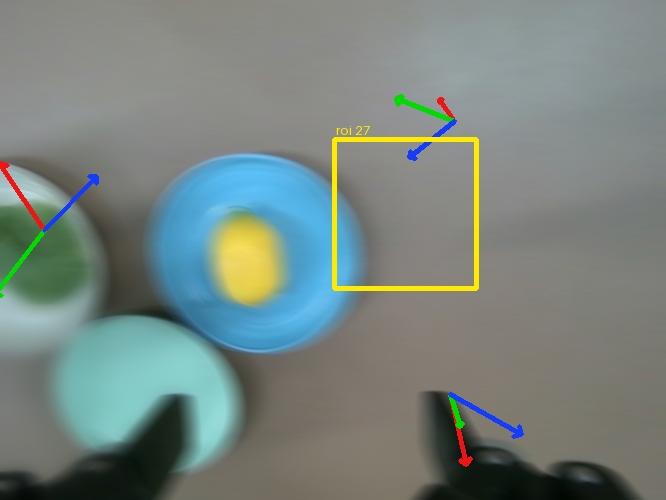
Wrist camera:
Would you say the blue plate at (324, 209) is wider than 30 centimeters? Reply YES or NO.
NO
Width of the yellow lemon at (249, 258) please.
6.0 centimeters
